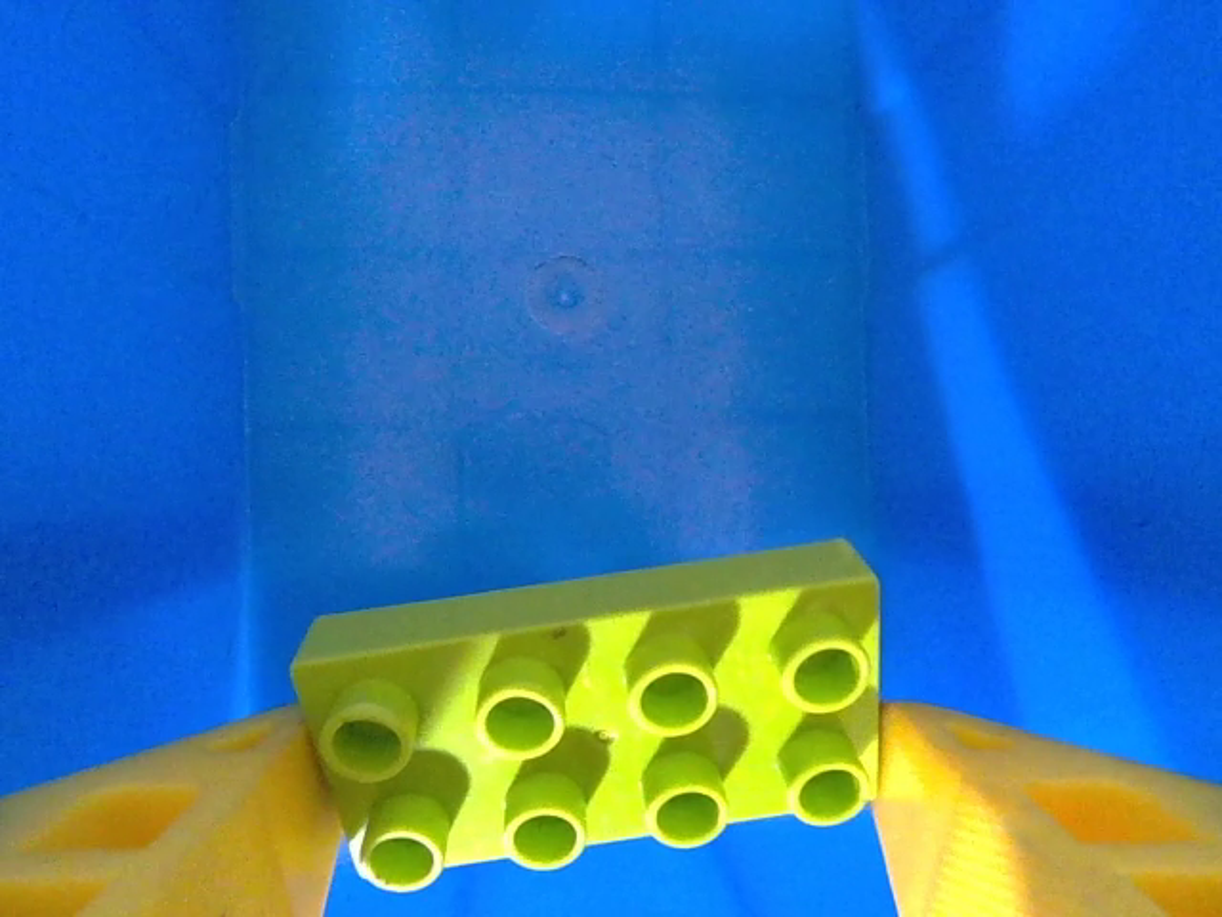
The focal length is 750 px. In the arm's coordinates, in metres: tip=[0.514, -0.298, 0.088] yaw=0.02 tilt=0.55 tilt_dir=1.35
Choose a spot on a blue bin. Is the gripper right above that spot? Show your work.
Blue bin: at (556, 308)
Going straight down, the gripper lands at: (606, 744)
Gap right in the image ≈ -0.002 m
Gap up in the image ≈ 0.071 m
Image right, in the arm's axes = (cos(yaw), sin(yaw)) = (cos(0.02), sin(0.02)) = (1.000, 0.020)
Image up, in the arm's axes = (-sin(yaw), cos(yaw)) = (-0.020, 1.000)
Move = gap right · image right + gap up · image up = -0.002 · (1.000, 0.020) + 0.071 · (-0.020, 1.000) = (-0.003, 0.071) m
New position = tip + move = (0.514, -0.298) + (-0.003, 0.071) = (0.511, -0.227) m
Length of the move = √((-0.003)² + 0.071²) = 0.071 m
Lined up (within 0.02 m)? 0.071 ≥ 0.02, so no
